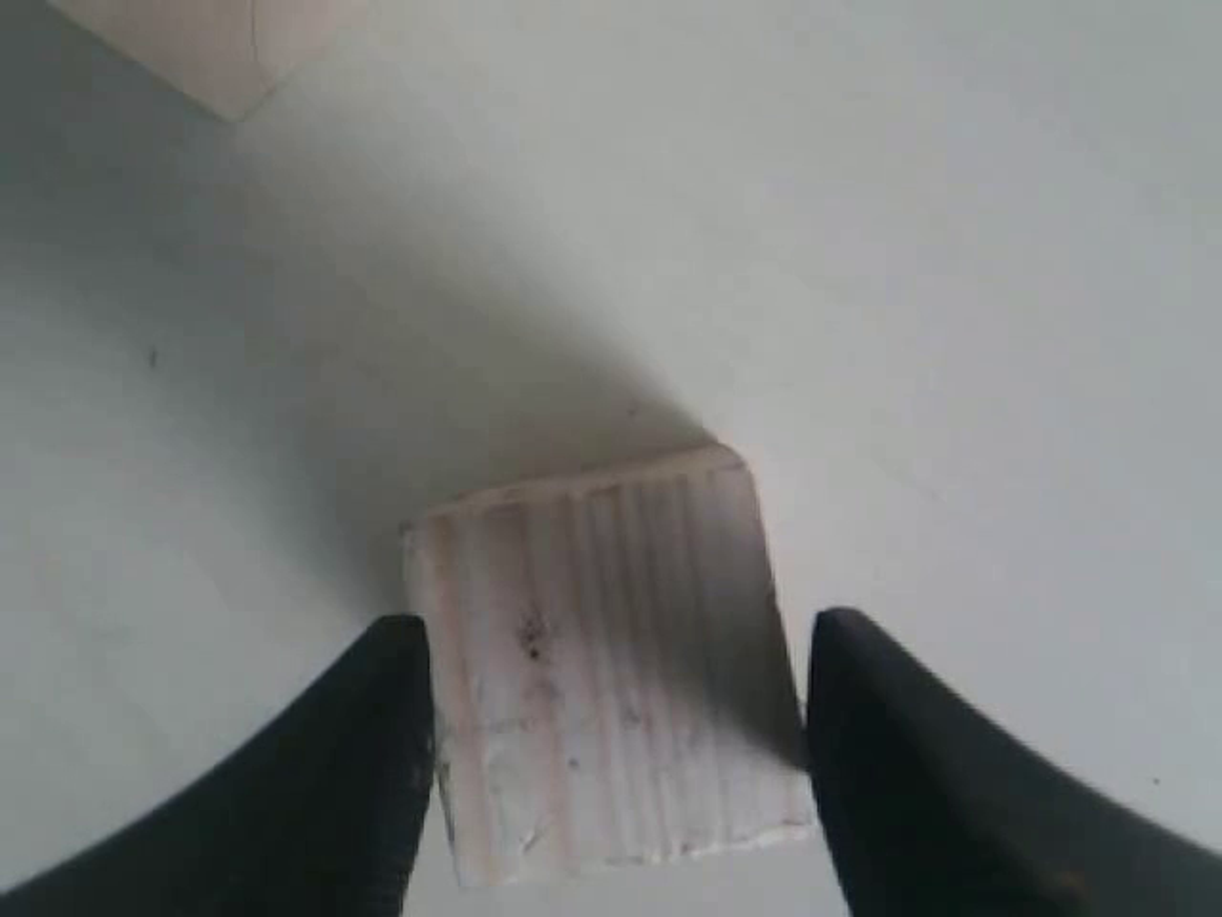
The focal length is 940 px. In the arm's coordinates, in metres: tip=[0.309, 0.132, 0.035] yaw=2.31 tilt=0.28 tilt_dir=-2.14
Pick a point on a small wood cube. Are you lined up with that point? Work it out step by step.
Small wood cube: at (600, 671)
Spot straight below the gripper: (623, 668)
Gap right in the picture: about -0.003 m
Gap up in the picture: about 0.000 m
Picture right, in the arm's axes = (cos(yaw), sin(yaw)) = (cos(2.31), sin(2.31)) = (-0.674, 0.739)
Picture up, in the arm's axes = (-sin(yaw), cos(yaw)) = (-0.739, -0.674)
Move = gap right * picture right + gap up * picture up = -0.003 * (-0.674, 0.739) + 0.000 * (-0.739, -0.674) = (0.002, -0.002) m
Goal = tip + move = (0.309, 0.132) + (0.002, -0.002) = (0.311, 0.130) m
Length of the move = sqrt(0.002^2 + (-0.002)^2) = 0.003 m
Lined up (within 0.02 m)? 0.003 < 0.02, so yes
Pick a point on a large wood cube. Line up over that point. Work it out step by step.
Large wood cube: at (212, 39)
Spot straight below the gripper: (623, 668)
Gap right in the picture: about -0.069 m
Gap up in the picture: about 0.092 m
Picture right, in the arm's axes = (cos(yaw), sin(yaw)) = (cos(2.31), sin(2.31)) = (-0.674, 0.739)
Picture up, in the arm's axes = (-sin(yaw), cos(yaw)) = (-0.739, -0.674)
Move = gap right * picture right + gap up * picture up = -0.069 * (-0.674, 0.739) + 0.092 * (-0.739, -0.674) = (-0.021, -0.113) m
Goal = tip + move = (0.309, 0.132) + (-0.021, -0.113) = (0.288, 0.019) m
Length of the move = sqrt((-0.021)^2 + (-0.113)^2) = 0.115 m
Lined up before moving (within 0.02 m)? 0.115 >= 0.02, so no
